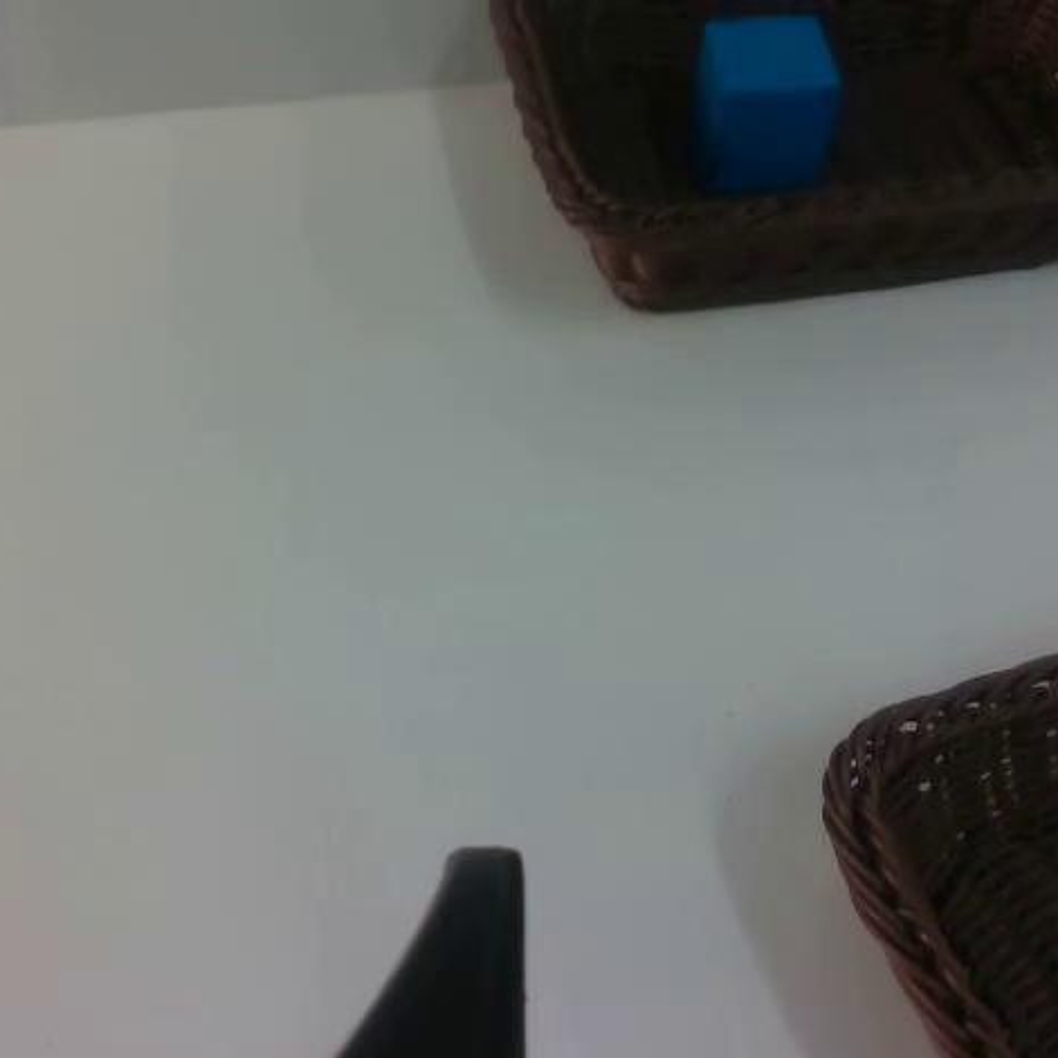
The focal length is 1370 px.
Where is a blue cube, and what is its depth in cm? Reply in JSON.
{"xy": [767, 88], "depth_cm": 56.6}
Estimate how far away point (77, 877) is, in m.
0.44
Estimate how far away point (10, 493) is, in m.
0.53
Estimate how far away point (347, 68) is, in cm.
66.1
